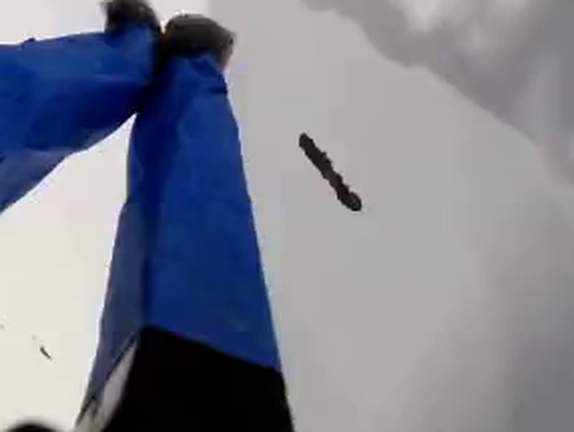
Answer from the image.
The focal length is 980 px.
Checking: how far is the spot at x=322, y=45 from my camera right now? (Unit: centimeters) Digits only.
17.4
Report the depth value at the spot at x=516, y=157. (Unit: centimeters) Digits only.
15.9
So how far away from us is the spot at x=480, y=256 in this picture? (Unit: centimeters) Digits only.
16.7
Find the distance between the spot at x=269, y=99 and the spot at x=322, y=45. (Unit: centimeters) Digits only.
1.5
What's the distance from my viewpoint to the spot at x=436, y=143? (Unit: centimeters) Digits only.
16.7
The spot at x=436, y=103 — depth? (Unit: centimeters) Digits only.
16.5
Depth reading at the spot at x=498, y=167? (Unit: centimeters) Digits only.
16.1
